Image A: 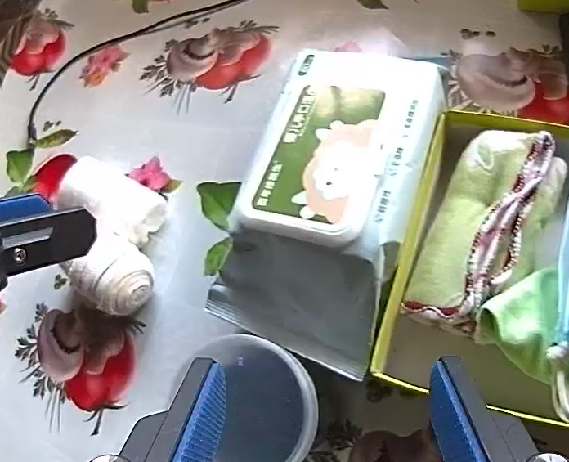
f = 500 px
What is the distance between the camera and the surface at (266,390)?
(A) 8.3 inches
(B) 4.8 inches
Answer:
A
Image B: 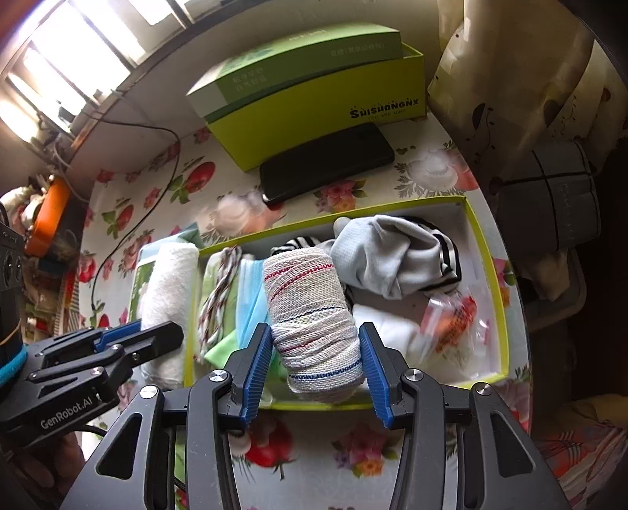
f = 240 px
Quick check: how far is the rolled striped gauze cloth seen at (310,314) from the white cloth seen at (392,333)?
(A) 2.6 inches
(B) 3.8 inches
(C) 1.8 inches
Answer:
A
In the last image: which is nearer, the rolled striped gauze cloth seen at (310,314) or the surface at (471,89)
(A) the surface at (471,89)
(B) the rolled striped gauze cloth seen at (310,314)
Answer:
B
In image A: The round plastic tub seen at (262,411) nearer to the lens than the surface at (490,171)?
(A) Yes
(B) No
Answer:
A
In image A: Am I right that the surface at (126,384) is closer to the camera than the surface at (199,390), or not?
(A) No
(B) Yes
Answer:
A
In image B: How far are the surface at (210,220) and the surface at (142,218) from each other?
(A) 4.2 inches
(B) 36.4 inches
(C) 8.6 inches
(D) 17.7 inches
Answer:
C
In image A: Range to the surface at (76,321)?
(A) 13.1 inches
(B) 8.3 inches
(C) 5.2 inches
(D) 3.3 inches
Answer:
A
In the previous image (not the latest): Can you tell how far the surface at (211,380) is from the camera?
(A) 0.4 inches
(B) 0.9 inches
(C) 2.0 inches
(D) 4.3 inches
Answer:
D
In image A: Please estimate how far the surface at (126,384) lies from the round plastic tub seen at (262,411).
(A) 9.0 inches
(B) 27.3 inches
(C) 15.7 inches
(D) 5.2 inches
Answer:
D
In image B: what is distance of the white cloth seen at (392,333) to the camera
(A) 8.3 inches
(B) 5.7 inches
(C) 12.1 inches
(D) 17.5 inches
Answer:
B
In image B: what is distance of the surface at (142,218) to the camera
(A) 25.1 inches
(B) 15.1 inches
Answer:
B
